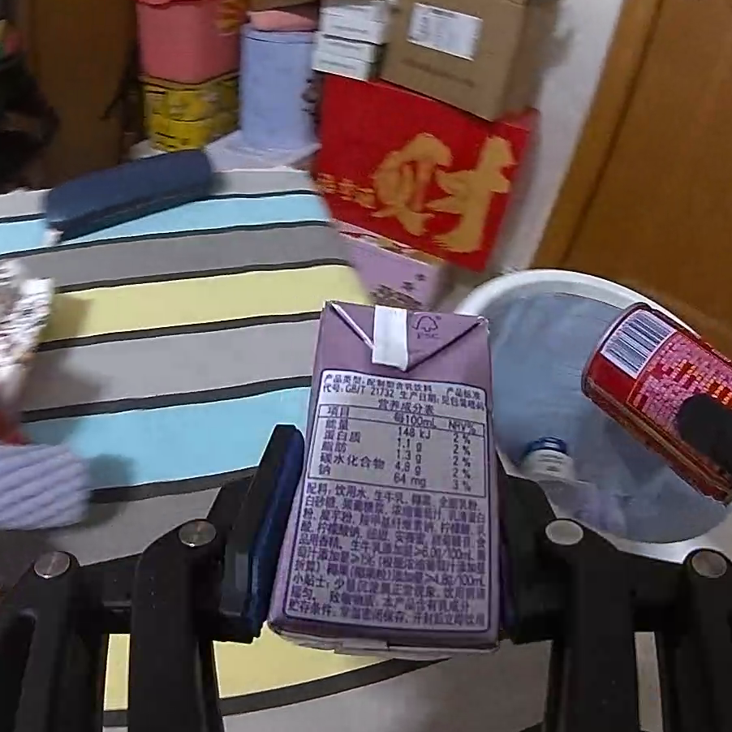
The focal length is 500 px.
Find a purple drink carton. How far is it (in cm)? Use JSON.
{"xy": [401, 379], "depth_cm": 9.4}
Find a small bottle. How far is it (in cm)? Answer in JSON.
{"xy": [544, 458], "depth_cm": 37.5}
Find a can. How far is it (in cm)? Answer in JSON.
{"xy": [673, 389], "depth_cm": 16.1}
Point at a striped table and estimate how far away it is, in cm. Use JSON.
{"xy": [194, 307], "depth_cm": 28.6}
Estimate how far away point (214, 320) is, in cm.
28.2
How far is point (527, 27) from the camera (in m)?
0.662
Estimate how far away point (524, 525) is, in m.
0.079
